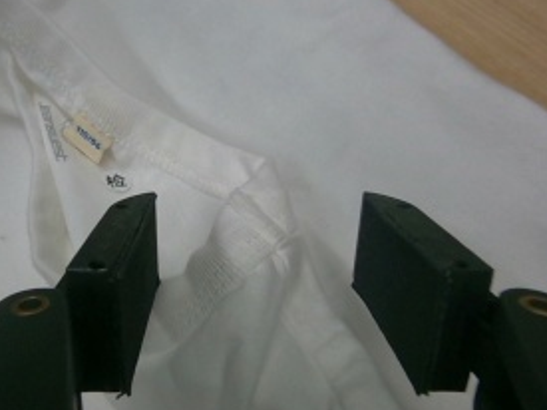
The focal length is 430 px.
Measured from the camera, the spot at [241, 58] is 16.4 cm away.
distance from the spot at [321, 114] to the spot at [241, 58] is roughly 3.9 cm
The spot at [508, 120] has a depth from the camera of 15.6 cm.
